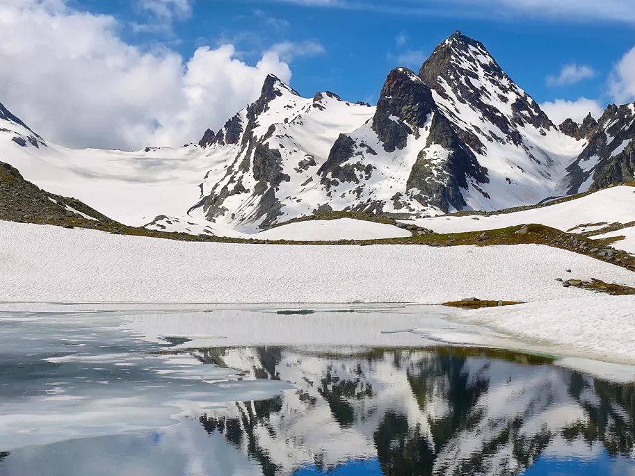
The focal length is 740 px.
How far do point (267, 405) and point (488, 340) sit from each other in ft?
59.6

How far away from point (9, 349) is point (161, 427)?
15.5m

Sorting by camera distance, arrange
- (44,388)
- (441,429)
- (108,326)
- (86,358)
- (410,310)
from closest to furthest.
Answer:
1. (441,429)
2. (44,388)
3. (86,358)
4. (108,326)
5. (410,310)

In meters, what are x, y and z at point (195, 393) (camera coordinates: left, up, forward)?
(3.49, -4.48, 21.61)

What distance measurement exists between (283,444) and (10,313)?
122 ft

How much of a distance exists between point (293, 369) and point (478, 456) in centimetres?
1227

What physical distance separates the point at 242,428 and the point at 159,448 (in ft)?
7.64

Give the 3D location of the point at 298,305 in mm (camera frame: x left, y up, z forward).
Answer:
(1490, -5384, 59251)

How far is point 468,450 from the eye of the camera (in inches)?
603

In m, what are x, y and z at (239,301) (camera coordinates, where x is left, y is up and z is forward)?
(6.35, -5.24, 61.88)

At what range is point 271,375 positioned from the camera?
82.1 feet

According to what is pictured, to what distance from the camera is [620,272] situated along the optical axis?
6683cm

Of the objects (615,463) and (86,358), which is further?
(86,358)

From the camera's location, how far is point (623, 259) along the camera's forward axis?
243 feet

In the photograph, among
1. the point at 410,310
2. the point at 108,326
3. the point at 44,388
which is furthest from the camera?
the point at 410,310

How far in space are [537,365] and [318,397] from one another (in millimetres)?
10189

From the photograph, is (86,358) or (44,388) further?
(86,358)

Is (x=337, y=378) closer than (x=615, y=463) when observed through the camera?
No

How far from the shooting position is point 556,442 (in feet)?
51.6

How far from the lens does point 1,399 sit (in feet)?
66.6

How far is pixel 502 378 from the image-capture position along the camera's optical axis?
24218 mm

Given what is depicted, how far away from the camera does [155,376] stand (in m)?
24.5

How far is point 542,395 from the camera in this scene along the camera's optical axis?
69.4ft
